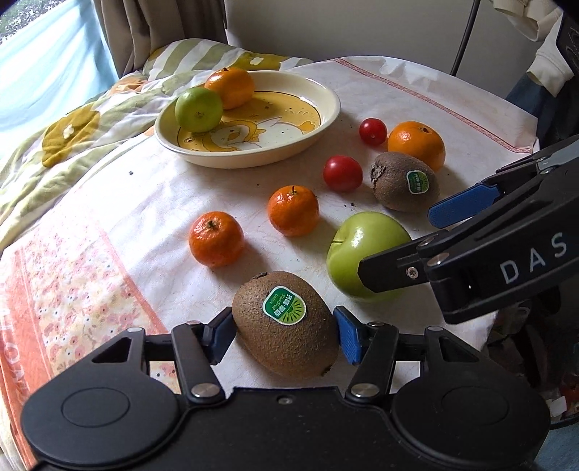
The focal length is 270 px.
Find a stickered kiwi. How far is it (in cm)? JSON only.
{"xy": [286, 326], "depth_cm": 12.3}
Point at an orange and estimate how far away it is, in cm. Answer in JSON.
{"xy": [230, 87], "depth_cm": 26.5}
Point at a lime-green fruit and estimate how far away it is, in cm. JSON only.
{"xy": [198, 109], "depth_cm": 23.9}
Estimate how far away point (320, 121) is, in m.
0.269
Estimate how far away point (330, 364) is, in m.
0.128
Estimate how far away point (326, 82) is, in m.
0.352
